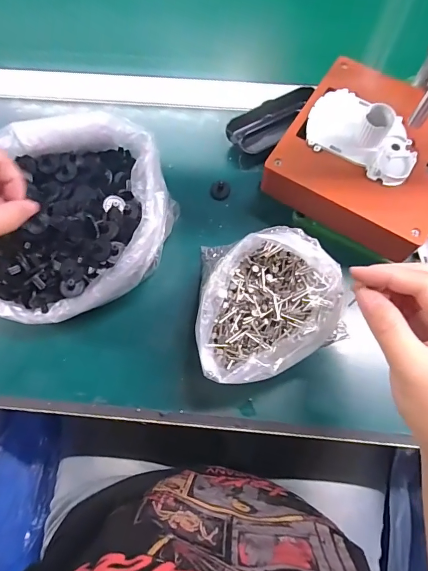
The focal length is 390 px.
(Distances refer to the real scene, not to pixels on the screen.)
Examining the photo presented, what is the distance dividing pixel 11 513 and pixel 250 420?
0.400 meters

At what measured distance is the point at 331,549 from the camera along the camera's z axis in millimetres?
281

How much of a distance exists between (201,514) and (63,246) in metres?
0.249

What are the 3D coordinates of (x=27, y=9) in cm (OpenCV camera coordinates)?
(-65.6, -96.7, 135.1)

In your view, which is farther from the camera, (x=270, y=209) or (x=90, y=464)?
(x=90, y=464)

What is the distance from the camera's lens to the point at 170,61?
6.145 ft

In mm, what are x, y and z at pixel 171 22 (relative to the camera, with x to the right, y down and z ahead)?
(-203, -1249, 1832)

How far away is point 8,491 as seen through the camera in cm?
51.6

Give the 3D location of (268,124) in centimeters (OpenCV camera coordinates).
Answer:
(6.1, -17.8, 42.6)

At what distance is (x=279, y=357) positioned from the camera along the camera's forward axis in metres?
0.287

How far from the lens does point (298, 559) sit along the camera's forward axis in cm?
26.1

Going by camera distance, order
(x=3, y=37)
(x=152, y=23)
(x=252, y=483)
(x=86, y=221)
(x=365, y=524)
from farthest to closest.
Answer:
(x=152, y=23)
(x=3, y=37)
(x=365, y=524)
(x=252, y=483)
(x=86, y=221)

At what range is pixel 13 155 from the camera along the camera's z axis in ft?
1.103

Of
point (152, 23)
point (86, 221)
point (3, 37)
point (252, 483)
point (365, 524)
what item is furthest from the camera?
point (152, 23)

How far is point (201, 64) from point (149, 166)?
1867mm

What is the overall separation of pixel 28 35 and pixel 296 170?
1.512 meters

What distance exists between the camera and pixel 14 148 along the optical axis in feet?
1.094

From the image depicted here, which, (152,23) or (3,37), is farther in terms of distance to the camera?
(152,23)

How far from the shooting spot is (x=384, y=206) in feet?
1.082

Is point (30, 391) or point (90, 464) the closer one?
point (30, 391)

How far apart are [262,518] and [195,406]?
0.107m

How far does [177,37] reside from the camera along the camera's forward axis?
1853 mm

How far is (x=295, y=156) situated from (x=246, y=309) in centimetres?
15.0
